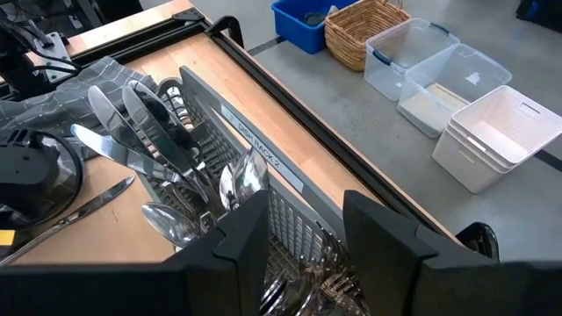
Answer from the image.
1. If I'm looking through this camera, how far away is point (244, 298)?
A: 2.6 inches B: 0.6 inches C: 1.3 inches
A
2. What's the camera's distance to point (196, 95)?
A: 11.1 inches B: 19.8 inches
A
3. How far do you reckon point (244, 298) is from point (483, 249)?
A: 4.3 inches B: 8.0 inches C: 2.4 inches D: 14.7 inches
D
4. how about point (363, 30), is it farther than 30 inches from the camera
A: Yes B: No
A
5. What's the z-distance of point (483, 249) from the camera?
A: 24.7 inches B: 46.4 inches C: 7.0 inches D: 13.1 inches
D
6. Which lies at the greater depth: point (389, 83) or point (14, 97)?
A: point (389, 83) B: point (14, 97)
A
